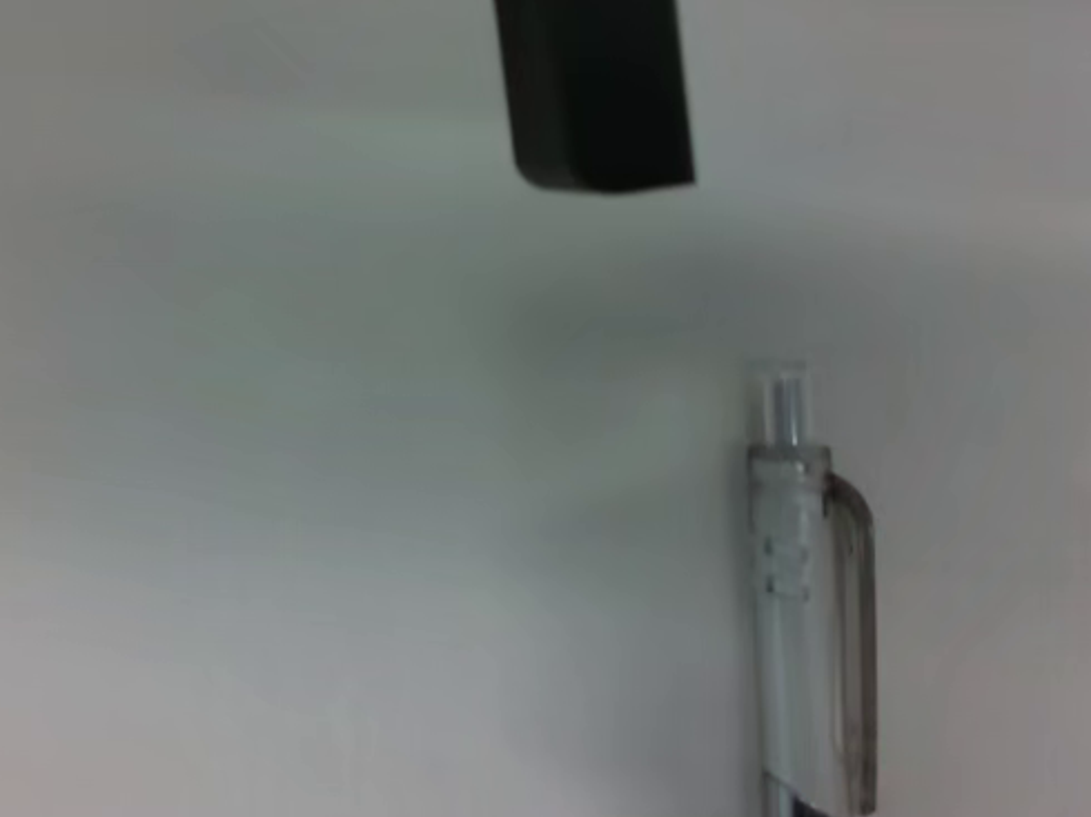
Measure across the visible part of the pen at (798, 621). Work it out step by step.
True size ≈ 1.6 cm
Edge pixels: (754, 624), (876, 618)
Size in pixels = √((876 - 754)² + (624 - 618)²) = 122 px
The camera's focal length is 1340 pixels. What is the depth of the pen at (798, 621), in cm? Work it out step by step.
Distance = focal length × true size / size in pixels = 1340 × 1.6 / 122 = 17.6 cm
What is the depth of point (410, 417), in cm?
18.4
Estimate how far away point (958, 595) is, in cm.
18.0
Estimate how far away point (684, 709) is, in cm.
18.2
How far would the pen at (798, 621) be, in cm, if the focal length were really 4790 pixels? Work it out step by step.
Distance = focal length × true size / size in pixels = 4790 × 1.6 / 122 = 62.8 cm
